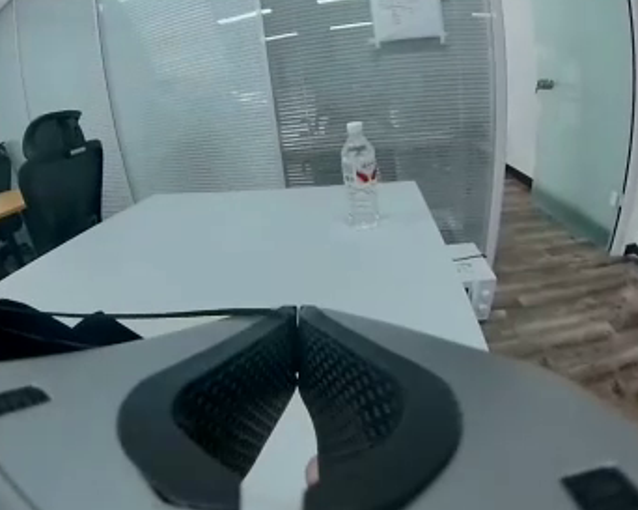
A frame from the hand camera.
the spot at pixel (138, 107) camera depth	4.2 ft
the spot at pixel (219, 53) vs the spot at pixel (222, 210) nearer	the spot at pixel (222, 210)
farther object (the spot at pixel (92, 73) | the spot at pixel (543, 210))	the spot at pixel (543, 210)
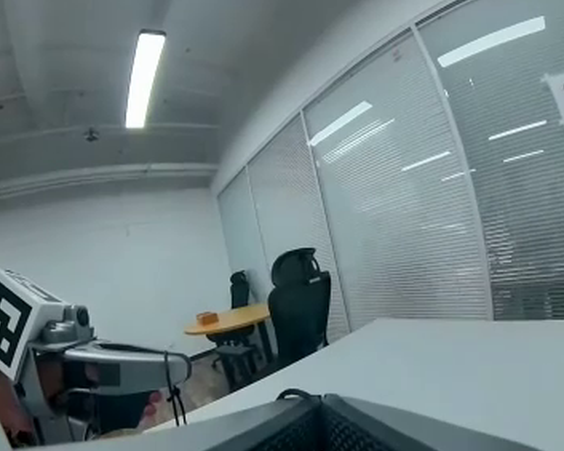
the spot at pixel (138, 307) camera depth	9.7 ft
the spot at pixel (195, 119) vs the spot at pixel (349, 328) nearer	the spot at pixel (349, 328)
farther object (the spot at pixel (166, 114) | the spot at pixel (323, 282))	the spot at pixel (166, 114)
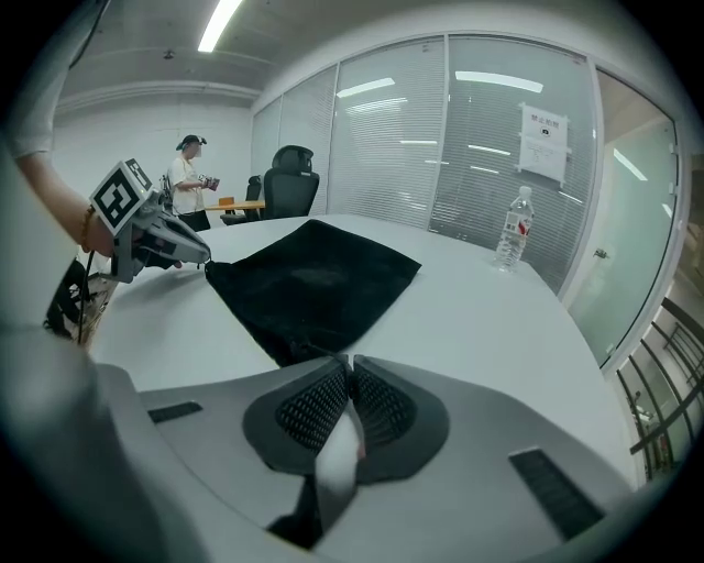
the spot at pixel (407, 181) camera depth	3.7 ft
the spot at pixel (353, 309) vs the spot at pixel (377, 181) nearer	the spot at pixel (353, 309)
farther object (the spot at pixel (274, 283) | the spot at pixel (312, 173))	the spot at pixel (312, 173)
